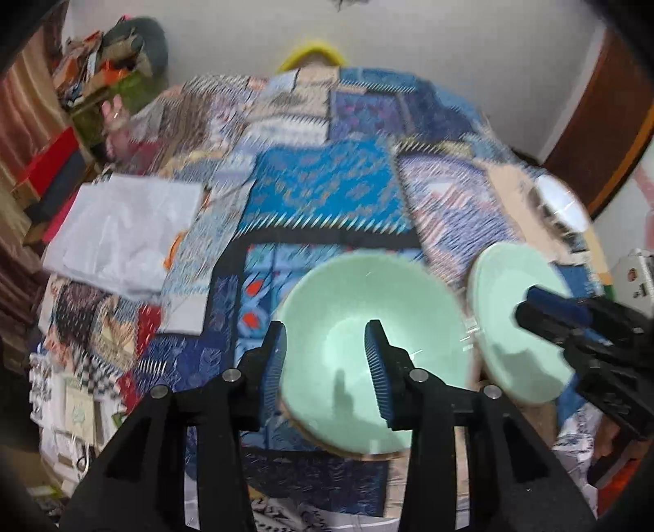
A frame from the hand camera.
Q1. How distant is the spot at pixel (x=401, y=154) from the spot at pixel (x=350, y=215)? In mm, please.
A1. 160 mm

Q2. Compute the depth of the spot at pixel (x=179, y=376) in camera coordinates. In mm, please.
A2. 184 mm

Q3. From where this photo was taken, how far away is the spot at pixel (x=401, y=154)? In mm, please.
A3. 355 mm

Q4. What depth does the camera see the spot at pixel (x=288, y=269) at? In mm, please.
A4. 240 mm

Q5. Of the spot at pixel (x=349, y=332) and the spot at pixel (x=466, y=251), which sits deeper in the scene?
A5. The spot at pixel (x=466, y=251)

